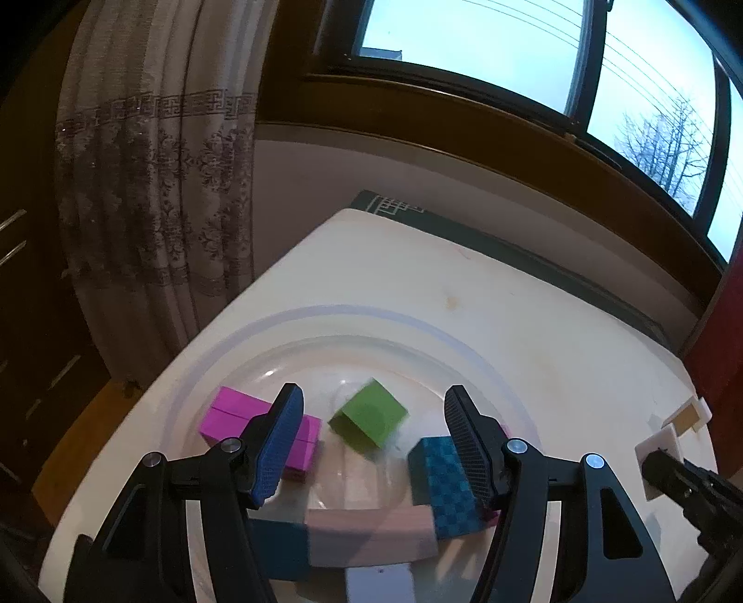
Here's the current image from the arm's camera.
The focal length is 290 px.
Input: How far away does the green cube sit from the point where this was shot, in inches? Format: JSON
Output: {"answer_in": 5.6}
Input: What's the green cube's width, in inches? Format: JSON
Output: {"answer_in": 1.1}
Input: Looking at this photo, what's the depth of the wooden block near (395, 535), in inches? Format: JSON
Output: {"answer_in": 4.0}
